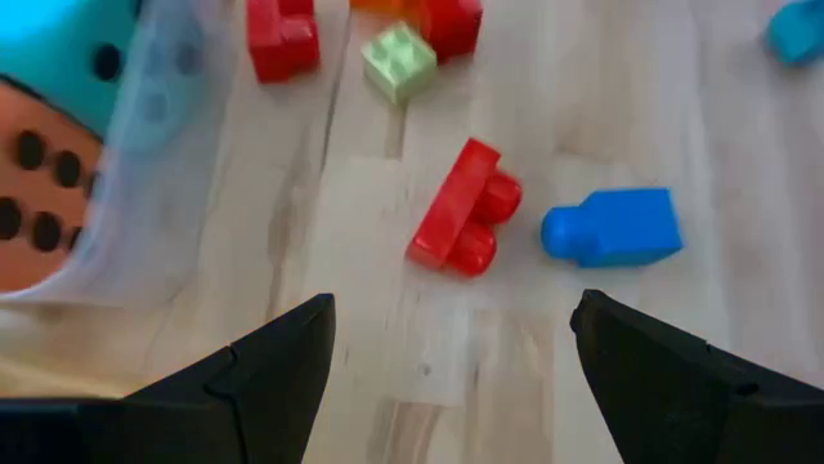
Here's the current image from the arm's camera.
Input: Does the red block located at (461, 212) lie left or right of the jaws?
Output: Right
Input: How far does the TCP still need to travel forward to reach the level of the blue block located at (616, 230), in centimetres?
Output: 8.8 centimetres
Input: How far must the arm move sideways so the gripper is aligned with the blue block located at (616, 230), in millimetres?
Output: Right by 84 millimetres
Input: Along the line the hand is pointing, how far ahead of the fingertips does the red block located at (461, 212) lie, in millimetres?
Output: 93 millimetres
